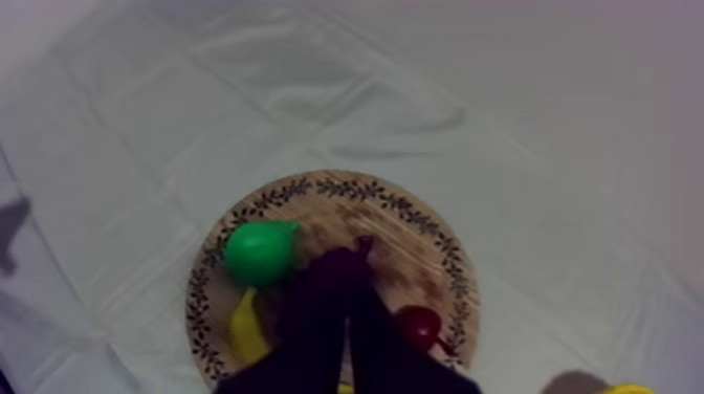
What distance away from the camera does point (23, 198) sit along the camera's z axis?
412mm

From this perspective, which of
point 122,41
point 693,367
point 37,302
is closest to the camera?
point 37,302

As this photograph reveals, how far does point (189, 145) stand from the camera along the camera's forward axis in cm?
47.1

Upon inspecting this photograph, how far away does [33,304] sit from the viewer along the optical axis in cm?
36.0

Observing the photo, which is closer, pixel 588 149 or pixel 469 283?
pixel 469 283

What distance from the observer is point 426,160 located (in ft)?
1.627

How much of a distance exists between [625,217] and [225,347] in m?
0.543

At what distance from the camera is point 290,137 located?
490mm

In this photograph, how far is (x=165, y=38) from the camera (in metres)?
0.544

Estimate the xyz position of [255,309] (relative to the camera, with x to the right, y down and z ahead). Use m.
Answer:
(-0.110, 0.114, 0.394)

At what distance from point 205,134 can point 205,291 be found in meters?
0.199

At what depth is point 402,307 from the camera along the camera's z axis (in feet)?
1.362

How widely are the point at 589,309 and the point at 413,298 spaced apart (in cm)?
23.1

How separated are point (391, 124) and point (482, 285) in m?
0.229

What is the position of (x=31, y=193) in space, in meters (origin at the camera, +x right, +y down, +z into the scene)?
(-0.448, -0.007, 0.417)

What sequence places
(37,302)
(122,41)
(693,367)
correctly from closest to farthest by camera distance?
(37,302) < (693,367) < (122,41)

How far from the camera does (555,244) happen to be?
46.7cm

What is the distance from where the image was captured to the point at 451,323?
1.332 feet

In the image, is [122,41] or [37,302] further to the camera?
[122,41]

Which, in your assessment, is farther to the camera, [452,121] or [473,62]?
[473,62]

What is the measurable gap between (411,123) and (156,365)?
0.418 metres

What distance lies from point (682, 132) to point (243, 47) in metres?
0.787

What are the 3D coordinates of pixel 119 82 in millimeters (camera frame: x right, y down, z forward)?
(-357, -170, 503)
